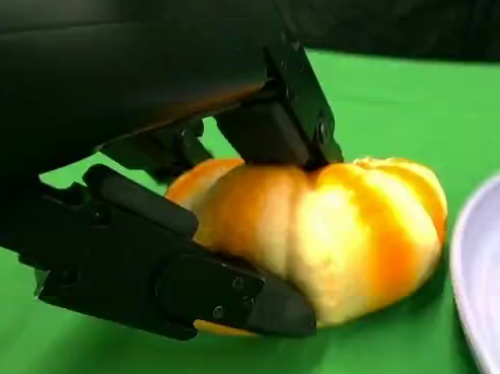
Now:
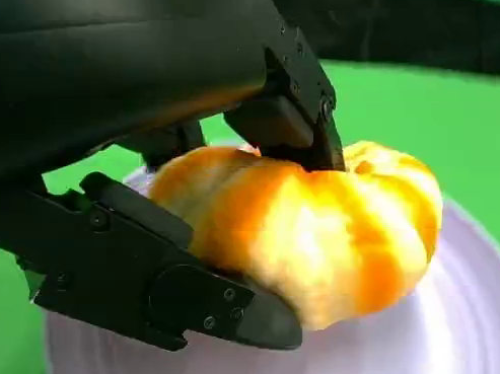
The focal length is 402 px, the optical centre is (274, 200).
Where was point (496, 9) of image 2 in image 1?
out of view
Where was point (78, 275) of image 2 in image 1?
on the gripper
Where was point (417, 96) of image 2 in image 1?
out of view
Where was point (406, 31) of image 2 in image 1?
out of view
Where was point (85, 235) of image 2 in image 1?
on the gripper
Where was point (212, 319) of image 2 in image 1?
on the gripper
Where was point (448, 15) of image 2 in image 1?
out of view
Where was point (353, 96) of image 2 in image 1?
out of view
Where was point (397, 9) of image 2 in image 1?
out of view
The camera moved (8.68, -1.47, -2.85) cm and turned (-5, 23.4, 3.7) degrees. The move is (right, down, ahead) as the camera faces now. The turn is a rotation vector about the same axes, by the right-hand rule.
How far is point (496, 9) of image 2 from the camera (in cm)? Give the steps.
Same point in image 1: out of view, so can't triangulate
Depth ≈ 69.8 cm
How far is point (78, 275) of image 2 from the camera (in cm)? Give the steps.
Same point in image 1: it moves with the camera, so can't triangulate
Depth ≈ 7.8 cm
